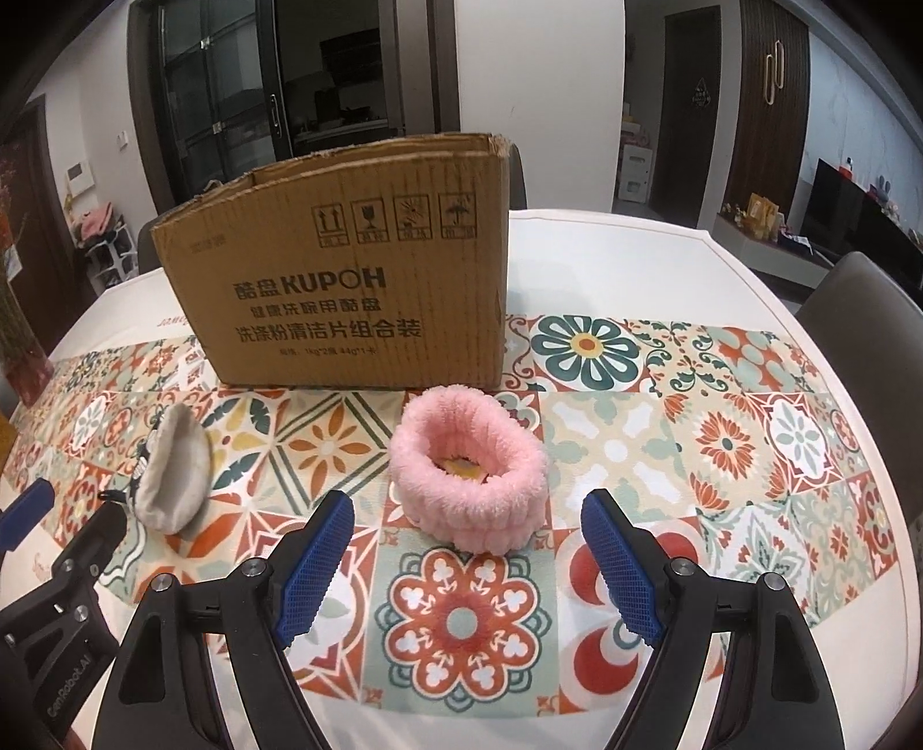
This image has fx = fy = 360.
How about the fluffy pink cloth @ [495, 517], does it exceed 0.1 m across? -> No.
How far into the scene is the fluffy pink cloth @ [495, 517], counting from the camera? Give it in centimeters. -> 13.8 cm.
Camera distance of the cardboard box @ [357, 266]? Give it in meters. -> 0.170 m.
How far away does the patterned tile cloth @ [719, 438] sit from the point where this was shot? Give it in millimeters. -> 203 mm.
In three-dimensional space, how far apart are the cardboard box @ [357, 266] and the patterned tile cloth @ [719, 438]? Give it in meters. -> 0.255 m.
